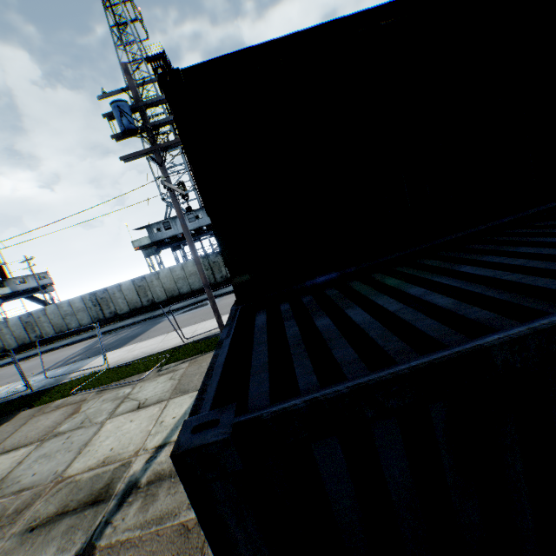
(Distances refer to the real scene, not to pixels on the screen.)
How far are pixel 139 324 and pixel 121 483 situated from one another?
19065 millimetres

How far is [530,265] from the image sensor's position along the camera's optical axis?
7.50 ft

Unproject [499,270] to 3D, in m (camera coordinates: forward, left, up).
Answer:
(2.38, -1.90, 0.06)

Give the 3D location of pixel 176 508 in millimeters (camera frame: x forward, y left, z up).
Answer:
(4559, 1660, -3782)

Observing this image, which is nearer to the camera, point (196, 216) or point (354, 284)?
point (354, 284)

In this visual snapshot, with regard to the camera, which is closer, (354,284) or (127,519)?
(354,284)

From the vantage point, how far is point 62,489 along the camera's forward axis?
589 cm

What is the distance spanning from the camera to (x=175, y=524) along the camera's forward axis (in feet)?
14.1

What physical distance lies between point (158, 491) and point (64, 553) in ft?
4.78

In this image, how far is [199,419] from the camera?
1.44 metres

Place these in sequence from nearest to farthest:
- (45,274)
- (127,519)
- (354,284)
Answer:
(354,284) → (127,519) → (45,274)

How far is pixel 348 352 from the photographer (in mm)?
1849

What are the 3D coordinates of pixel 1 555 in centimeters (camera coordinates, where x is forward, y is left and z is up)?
(474, 472, -473)

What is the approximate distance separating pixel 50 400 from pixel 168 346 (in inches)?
190

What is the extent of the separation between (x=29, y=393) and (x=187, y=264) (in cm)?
1478

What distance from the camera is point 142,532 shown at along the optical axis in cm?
432

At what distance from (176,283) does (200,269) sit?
1805cm

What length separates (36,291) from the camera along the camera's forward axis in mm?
42562

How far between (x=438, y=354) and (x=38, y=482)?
9111 millimetres

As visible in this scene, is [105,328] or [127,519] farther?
[105,328]

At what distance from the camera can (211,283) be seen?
86.5 feet

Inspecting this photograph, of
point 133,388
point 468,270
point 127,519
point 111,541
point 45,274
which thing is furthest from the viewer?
point 45,274

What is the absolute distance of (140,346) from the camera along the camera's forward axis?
15.2 meters
